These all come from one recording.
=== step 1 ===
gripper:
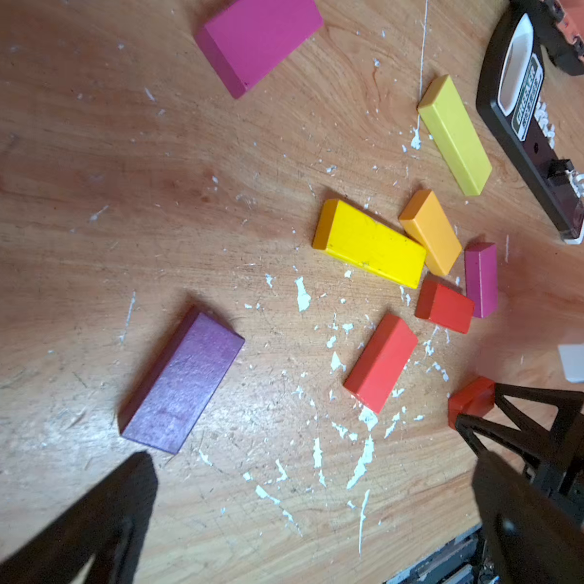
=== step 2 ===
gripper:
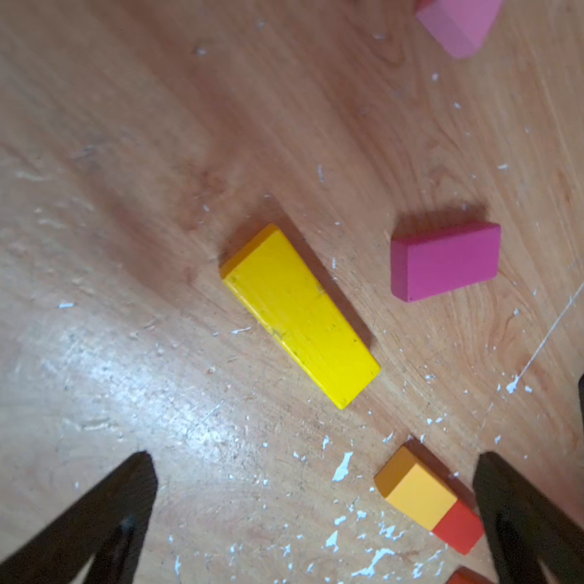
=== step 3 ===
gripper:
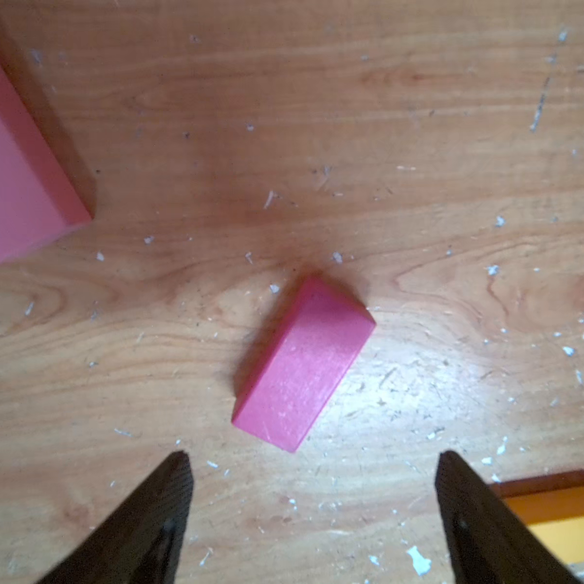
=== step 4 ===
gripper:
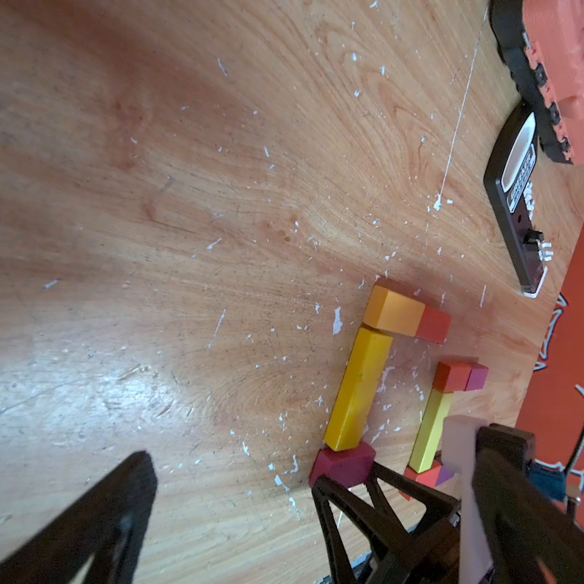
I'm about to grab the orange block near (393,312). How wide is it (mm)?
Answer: 29
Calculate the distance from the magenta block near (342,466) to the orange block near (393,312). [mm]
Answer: 122
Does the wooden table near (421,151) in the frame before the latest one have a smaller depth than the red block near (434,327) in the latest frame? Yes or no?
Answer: Yes
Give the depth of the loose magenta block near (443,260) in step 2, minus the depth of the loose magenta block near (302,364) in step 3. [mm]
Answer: 45
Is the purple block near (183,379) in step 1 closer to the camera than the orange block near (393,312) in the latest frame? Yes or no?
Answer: Yes
